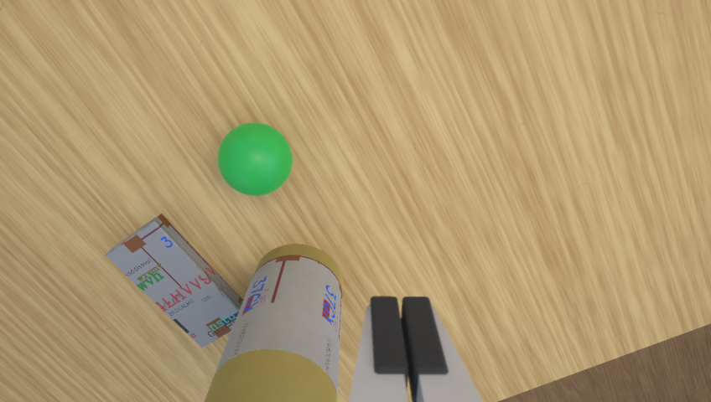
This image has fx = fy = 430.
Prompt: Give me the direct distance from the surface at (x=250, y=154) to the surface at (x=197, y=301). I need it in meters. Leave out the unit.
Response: 0.132

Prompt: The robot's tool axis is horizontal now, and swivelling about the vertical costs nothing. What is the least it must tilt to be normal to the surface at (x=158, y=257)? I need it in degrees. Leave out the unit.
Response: 90

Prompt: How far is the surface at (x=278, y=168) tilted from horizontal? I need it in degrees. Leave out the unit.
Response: 49

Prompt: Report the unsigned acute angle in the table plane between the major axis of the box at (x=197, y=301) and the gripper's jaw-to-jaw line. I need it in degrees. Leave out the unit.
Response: 55

